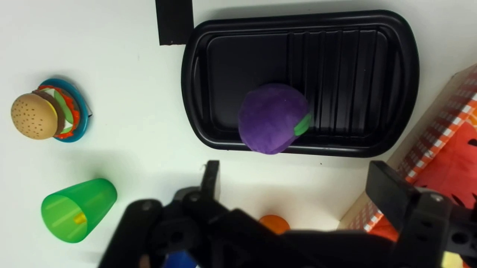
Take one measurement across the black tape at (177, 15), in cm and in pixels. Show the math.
Physical span ≈ 4.9 cm
Edge pixels: (157, 22), (193, 20)
Span in pixels = √((193 - 157)² + (22 - 20)²) = 36 px
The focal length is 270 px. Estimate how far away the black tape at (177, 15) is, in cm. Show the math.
Distance = focal length × physical span / span in pixels = 270 × 4.9 / 36 = 36.8 cm
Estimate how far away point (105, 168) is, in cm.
44.4
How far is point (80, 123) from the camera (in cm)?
41.8
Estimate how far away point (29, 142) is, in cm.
46.7
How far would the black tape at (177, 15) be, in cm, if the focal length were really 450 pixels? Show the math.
Distance = focal length × physical span / span in pixels = 450 × 4.9 / 36 = 61.2 cm
